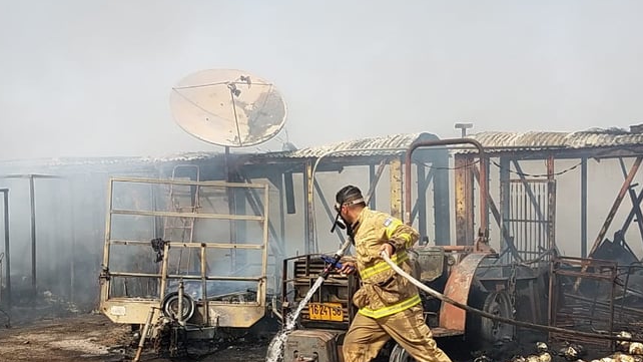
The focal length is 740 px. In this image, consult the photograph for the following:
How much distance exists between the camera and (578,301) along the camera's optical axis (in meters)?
11.1

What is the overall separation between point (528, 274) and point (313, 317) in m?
3.61

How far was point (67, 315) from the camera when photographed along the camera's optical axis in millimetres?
14391

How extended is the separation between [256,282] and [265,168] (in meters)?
6.77

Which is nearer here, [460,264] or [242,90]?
[460,264]

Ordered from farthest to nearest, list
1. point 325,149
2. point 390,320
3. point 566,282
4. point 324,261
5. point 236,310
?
point 325,149, point 566,282, point 236,310, point 324,261, point 390,320

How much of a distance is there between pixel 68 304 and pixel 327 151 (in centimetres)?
621

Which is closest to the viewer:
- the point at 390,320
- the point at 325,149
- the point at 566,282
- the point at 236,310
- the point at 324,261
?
the point at 390,320

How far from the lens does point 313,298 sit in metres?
7.37

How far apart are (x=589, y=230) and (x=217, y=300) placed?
553 inches

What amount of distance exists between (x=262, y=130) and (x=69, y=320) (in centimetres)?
492

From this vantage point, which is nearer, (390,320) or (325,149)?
(390,320)

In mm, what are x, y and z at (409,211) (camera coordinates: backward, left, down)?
(-12725, -1528, 523)

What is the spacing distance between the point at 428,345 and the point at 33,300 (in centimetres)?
1160

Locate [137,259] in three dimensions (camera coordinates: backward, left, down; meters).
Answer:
(-15.15, 3.64, 1.58)

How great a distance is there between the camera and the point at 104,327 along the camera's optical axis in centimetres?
1272

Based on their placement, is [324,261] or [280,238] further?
[280,238]

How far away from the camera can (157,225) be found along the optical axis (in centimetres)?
1467

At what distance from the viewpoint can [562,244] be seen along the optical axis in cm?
2038

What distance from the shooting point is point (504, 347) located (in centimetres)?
882

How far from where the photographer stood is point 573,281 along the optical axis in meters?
12.6

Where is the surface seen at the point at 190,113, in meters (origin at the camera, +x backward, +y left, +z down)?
(-14.10, 2.38, -1.22)

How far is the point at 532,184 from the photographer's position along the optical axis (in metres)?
14.9
